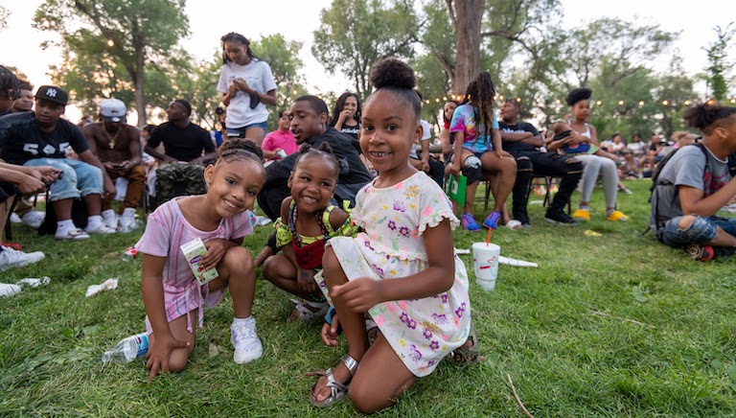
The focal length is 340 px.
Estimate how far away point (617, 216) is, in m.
4.980
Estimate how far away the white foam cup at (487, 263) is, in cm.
246.1
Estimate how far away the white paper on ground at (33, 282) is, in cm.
252.0
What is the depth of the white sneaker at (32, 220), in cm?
453.5
